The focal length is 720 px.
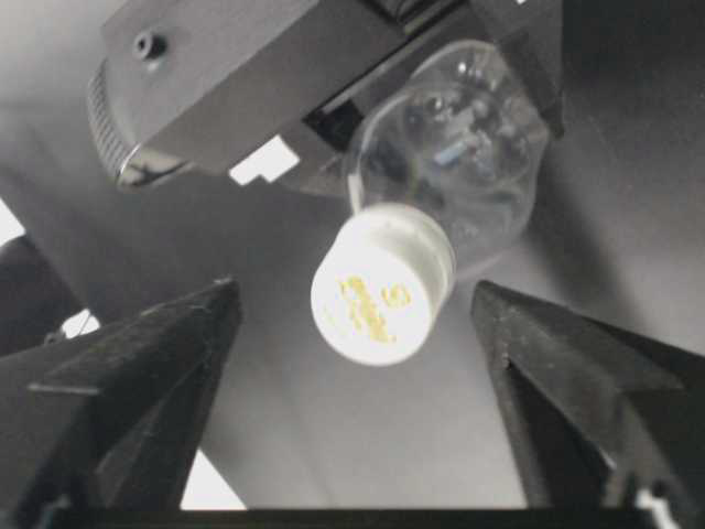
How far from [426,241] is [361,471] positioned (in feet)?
1.069

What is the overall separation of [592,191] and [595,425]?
272 mm

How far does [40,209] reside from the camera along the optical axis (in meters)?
0.466

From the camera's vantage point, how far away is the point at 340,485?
48.6 cm

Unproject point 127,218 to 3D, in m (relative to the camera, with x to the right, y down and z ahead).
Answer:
(-0.137, -0.035, 0.446)

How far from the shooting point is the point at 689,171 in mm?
325

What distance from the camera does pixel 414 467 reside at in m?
0.457

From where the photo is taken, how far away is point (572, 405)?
0.326 feet

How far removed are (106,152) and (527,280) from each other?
254 mm

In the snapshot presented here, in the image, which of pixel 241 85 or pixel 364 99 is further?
pixel 364 99

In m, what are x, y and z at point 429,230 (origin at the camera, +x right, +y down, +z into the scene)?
(0.021, -0.011, 0.182)

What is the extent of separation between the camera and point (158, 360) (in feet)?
0.359

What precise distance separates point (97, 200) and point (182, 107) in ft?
1.017

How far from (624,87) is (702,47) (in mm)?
34

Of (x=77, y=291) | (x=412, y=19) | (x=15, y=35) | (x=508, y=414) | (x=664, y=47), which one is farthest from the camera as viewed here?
(x=77, y=291)

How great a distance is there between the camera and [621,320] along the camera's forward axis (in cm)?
36.7

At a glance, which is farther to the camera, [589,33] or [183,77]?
[589,33]

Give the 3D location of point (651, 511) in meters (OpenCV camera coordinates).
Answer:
(0.033, 0.026, 0.079)

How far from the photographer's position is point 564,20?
1.031 ft

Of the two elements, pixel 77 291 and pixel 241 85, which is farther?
pixel 77 291

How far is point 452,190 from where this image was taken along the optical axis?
225mm

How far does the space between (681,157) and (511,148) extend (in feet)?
0.416

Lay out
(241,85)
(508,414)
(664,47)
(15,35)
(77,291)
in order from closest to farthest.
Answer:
(508,414), (241,85), (664,47), (15,35), (77,291)
